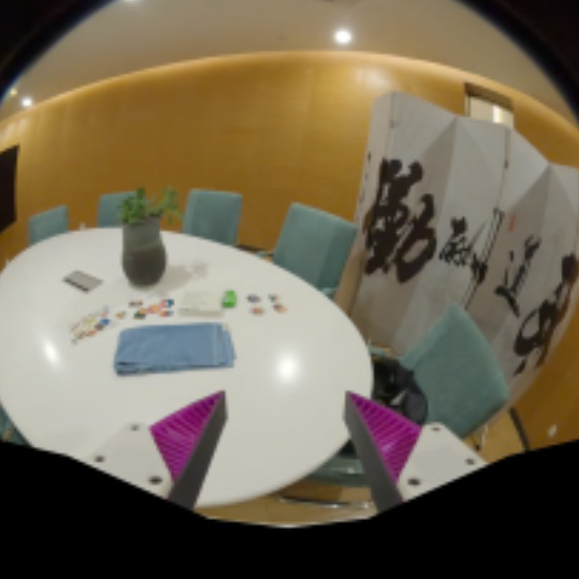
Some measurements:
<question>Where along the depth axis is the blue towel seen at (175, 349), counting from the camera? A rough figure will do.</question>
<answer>65 cm</answer>
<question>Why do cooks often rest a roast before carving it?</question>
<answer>Resting helps the meat hold on to more of its juices when it is cut.</answer>
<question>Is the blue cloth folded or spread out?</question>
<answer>The blue cloth is folded.</answer>
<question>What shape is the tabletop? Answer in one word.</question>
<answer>Round</answer>
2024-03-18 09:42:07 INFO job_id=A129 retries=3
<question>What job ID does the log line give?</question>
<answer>The job ID is A129.</answer>
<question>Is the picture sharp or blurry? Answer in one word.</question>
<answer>Blurry</answer>
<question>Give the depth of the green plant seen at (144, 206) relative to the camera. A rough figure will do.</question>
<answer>79 cm</answer>
